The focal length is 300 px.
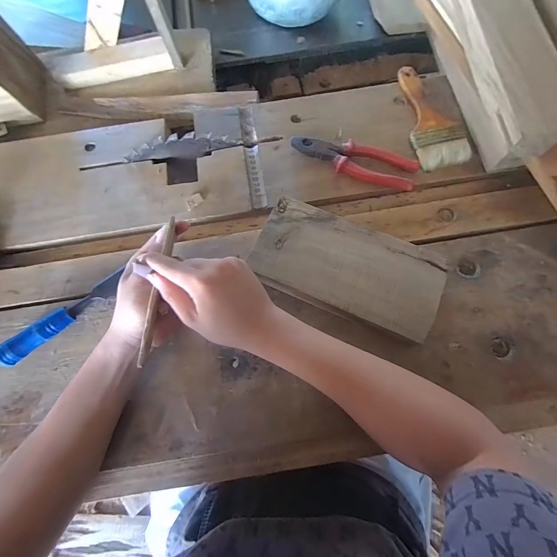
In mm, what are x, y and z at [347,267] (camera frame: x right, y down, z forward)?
(80, -13, 355)

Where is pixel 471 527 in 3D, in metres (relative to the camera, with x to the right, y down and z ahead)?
(0.141, 0.181, 0.221)

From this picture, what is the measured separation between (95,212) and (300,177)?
30.3 cm

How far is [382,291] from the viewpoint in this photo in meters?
0.341

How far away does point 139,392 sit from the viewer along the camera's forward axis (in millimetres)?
357

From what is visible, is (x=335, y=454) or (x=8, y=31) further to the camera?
(x=8, y=31)

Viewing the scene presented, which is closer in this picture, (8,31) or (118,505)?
(8,31)

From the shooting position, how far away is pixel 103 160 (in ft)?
1.541

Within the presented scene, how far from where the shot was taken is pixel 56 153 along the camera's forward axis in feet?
1.546

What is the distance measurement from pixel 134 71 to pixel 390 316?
0.622 meters

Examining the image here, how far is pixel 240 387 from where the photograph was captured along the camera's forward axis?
0.354 m

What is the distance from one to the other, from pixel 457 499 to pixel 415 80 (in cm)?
54.5

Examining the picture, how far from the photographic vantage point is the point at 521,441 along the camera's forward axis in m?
1.121

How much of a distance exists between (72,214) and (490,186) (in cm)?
60.0

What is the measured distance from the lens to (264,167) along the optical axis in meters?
0.452

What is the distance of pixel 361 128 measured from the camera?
0.463m

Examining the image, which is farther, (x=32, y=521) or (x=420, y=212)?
(x=420, y=212)

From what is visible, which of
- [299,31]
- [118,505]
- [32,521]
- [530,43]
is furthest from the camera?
[118,505]

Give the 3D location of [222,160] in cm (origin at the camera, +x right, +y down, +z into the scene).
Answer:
(-8.4, -17.7, 45.6)

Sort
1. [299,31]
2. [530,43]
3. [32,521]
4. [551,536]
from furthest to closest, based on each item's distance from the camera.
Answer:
[299,31], [530,43], [32,521], [551,536]

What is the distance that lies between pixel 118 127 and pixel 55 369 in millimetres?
380

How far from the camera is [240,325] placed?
29.1cm

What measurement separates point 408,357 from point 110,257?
0.398 metres
